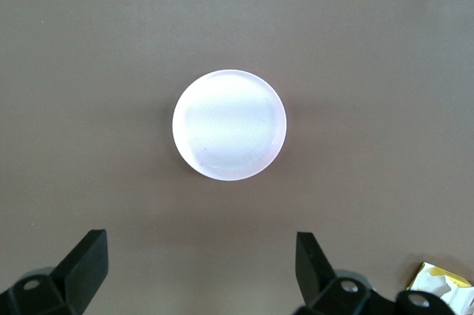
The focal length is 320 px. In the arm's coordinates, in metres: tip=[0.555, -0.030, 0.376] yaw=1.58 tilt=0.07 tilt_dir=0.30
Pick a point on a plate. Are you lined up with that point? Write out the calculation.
Plate: pixel (228, 118)
Where the gripper would land: (212, 118)
Gap right in the picture ≈ 0.026 m
Gap up in the picture ≈ 0.000 m
Picture right, in the arm's axes = (cos(yaw), sin(yaw)) = (cos(1.58), sin(1.58)) = (-0.009, 1.000)
Picture up, in the arm's axes = (-sin(yaw), cos(yaw)) = (-1.000, -0.009)
Move = gap right × picture right + gap up × picture up = 0.026 × (-0.009, 1.000) + 0.000 × (-1.000, -0.009) = (0.000, 0.026) m
New position = tip + move = (0.555, -0.030) + (0.000, 0.026) = (0.555, -0.004) m
Length of the move = √(0.000² + 0.026²) = 0.026 m
Lined up (within 0.02 m)? 0.026 ≥ 0.02, so no
